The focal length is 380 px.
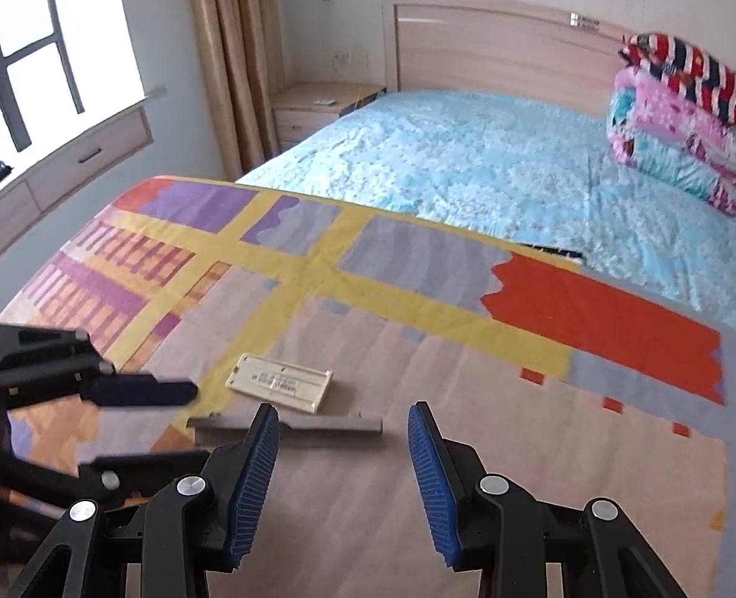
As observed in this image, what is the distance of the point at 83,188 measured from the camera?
43.04 inches

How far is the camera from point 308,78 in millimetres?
1853

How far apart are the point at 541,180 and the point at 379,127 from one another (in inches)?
22.20

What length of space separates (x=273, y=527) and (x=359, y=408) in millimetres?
71

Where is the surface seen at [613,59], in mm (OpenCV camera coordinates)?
(997, -988, 1048)

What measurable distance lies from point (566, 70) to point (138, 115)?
1.763 metres

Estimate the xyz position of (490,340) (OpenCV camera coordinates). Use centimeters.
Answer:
(6.9, 2.2, 20.2)

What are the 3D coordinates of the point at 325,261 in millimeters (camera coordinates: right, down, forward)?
(-29, -26, 256)

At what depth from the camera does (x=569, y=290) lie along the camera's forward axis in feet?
0.726

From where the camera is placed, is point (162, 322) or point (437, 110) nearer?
point (162, 322)

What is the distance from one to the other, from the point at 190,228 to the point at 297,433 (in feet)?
0.728

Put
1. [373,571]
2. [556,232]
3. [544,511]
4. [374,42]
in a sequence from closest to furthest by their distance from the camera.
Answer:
[544,511] → [373,571] → [556,232] → [374,42]

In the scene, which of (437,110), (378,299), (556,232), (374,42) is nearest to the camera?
(378,299)

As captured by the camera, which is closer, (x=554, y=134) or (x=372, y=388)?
(x=372, y=388)

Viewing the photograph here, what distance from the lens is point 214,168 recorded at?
5.351 ft

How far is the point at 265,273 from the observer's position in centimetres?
25.3

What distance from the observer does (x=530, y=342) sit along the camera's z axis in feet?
0.650

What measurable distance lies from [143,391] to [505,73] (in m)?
1.738

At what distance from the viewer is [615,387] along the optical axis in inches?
6.76

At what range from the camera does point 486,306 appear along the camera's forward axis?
21.8 centimetres

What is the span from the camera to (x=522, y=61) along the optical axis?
1.280 metres

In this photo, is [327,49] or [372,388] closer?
[372,388]

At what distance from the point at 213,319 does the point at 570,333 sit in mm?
221
